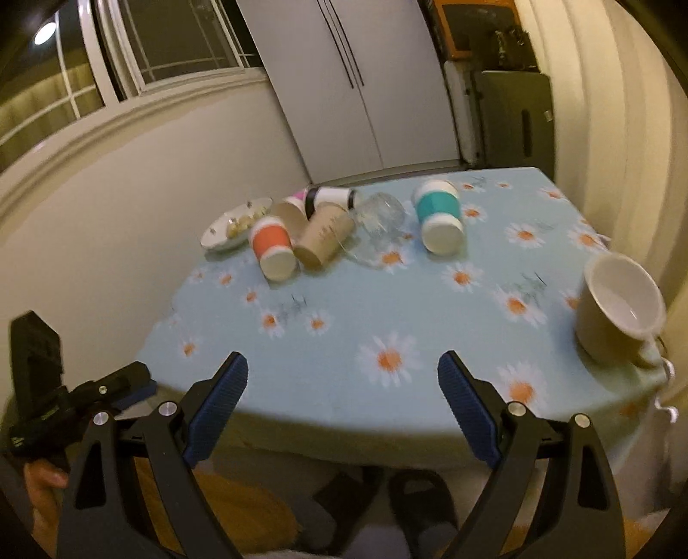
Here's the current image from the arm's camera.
Question: What's nearer the camera in this picture, the spot at (360, 95) or the spot at (479, 81)?
Answer: The spot at (479, 81)

Question: Looking at this photo, what's the depth of the spot at (373, 122)?
Answer: 136.3 cm

Question: Farther one, the spot at (233, 494) or the spot at (121, 200)?
Answer: The spot at (121, 200)

Question: How long would a straight line from the spot at (360, 95) to the spot at (479, 81) be?
Answer: 74.6 cm

Question: How far does the spot at (513, 155) lie from the point of view of this shot?
Answer: 87.9 cm

